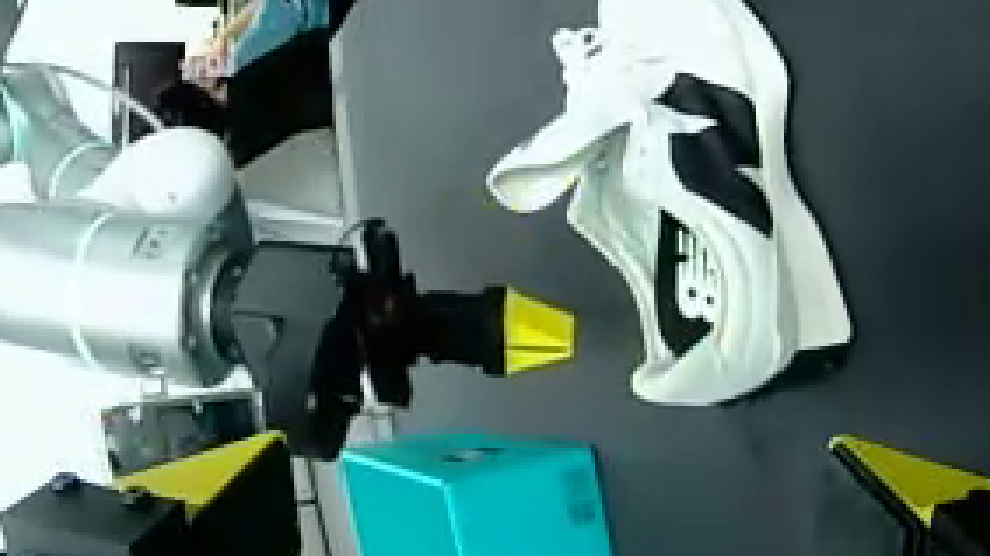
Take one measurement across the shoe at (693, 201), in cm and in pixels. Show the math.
Physical size ≈ 23.8 cm
Edges: (572, 32), (802, 353)
Size in pixels = √((802 - 572)² + (353 - 32)²) = 395 px
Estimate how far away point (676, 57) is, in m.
0.422
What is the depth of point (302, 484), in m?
2.945
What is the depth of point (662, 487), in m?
0.533
